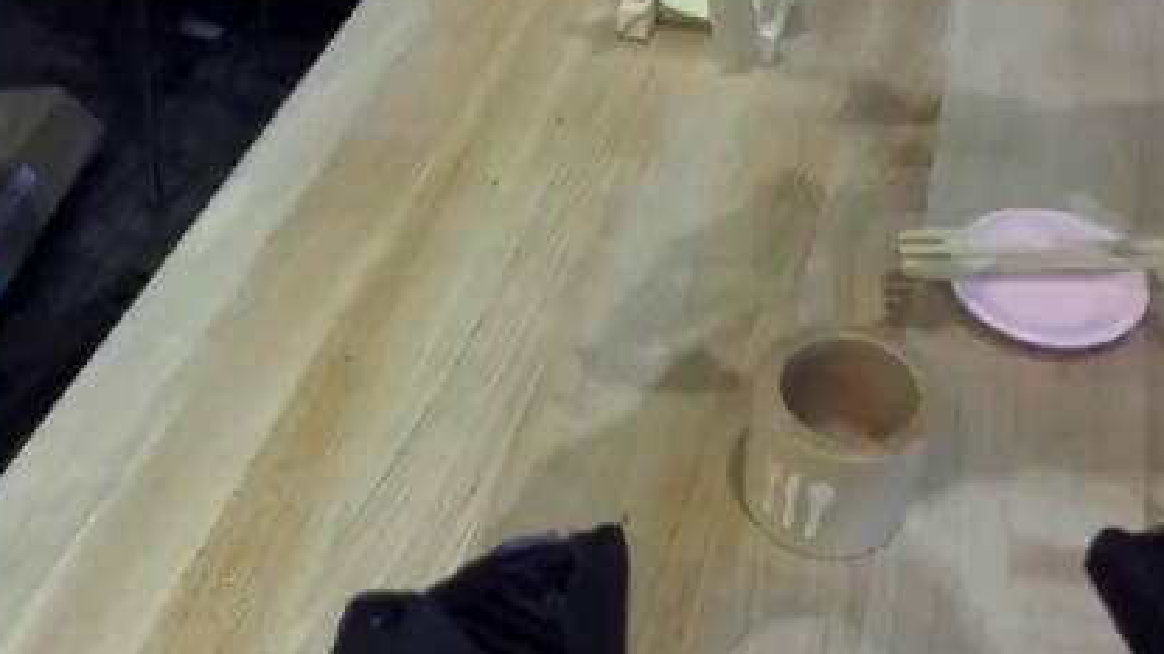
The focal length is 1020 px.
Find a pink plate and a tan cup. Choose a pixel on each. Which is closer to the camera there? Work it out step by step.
Pink plate: at (1075, 310), depth ≈ 41.3 cm
Tan cup: at (840, 399), depth ≈ 34.9 cm
Comparison: 34.9 < 41.3
Closer to the camera: tan cup
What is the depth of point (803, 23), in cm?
54.4
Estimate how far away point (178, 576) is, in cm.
35.3
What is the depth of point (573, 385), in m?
0.402
